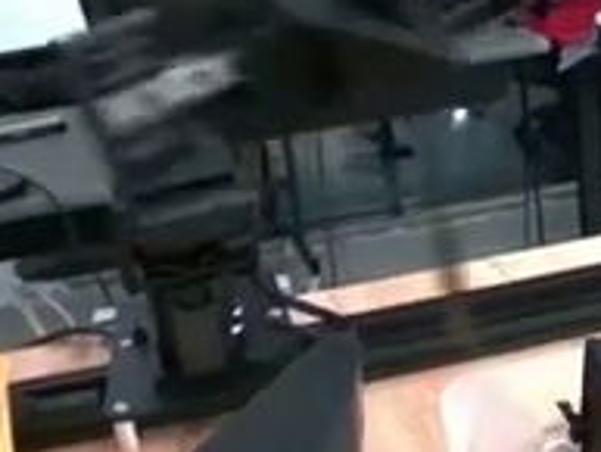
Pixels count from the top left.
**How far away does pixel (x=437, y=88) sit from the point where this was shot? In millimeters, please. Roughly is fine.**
313

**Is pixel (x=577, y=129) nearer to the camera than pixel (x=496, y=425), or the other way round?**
pixel (x=496, y=425)

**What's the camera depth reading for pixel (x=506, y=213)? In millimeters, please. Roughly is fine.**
3586

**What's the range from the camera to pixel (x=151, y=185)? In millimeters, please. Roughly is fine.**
590

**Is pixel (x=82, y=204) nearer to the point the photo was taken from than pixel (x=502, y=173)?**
Yes.

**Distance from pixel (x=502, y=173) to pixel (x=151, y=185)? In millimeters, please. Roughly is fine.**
3281

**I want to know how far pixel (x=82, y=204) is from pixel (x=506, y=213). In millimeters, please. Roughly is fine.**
2736

